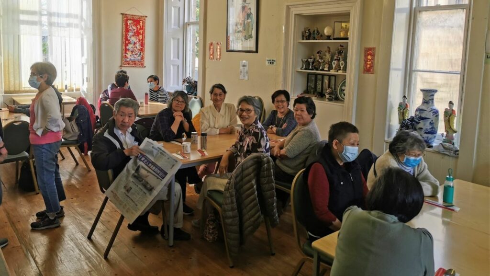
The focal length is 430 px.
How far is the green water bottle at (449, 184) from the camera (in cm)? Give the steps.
Edge pixels: (449, 168), (447, 205)
Actual size ≈ 23.1 cm
Size in the image = √((449 - 447)² + (205 - 168)²) = 37 px
Depth = focal length × actual size / size in the image = 430 × 23.1 / 37 = 268.5 cm
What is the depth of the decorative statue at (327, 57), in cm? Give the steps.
Edge pixels: (328, 46), (326, 71)
Actual size ≈ 31.7 cm
Size in the image = √((328 - 326)² + (71 - 46)²) = 25 px
Depth = focal length × actual size / size in the image = 430 × 31.7 / 25 = 545.2 cm
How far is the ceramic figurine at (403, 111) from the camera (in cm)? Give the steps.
Edge pixels: (403, 95), (403, 121)
Actual size ≈ 26.7 cm
Size in the image = 121 - 95 = 26 px
Depth = focal length × actual size / size in the image = 430 × 26.7 / 26 = 441.6 cm
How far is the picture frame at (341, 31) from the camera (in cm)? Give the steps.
Edge pixels: (341, 21), (341, 39)
Actual size ≈ 22.6 cm
Size in the image = 39 - 21 = 18 px
Depth = focal length × actual size / size in the image = 430 × 22.6 / 18 = 539.9 cm
